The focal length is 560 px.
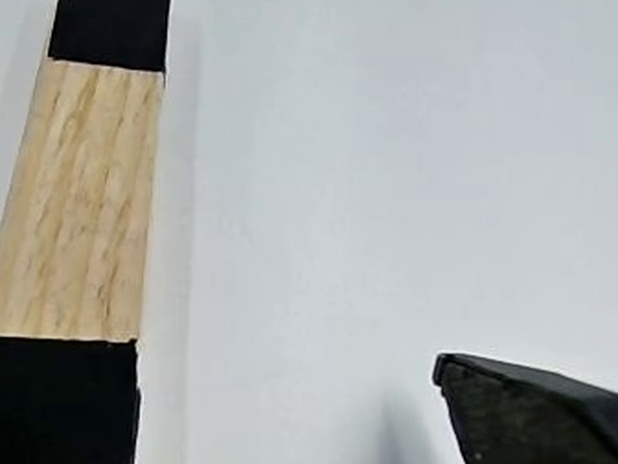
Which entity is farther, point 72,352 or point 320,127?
point 320,127

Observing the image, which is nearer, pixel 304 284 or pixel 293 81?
pixel 304 284

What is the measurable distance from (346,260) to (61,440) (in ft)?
0.26

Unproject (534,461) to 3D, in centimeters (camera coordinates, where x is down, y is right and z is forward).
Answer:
(3.0, 2.9, 7.6)

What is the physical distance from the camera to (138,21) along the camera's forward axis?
14.3cm

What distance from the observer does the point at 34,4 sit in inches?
6.35

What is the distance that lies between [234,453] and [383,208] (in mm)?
73

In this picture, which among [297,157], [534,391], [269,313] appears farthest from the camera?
[297,157]

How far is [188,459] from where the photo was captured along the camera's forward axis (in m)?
0.10

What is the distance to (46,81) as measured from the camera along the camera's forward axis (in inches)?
4.95

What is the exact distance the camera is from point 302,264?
132mm

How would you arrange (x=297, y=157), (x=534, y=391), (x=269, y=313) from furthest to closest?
(x=297, y=157) > (x=269, y=313) > (x=534, y=391)

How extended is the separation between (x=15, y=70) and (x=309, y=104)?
0.257 ft

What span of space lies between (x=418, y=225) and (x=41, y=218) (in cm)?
8.9

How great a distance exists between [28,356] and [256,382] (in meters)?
0.05

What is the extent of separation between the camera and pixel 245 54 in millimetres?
169

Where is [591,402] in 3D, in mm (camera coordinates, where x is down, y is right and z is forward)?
(21, 33, 71)

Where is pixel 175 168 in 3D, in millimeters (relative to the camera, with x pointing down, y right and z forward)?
(-16, -33, 139)

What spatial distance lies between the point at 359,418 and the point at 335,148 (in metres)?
0.07

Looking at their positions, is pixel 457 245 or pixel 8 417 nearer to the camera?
pixel 8 417

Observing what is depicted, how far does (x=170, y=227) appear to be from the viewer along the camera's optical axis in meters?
0.13

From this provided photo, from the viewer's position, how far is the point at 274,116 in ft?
0.52

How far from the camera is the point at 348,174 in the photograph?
0.15m
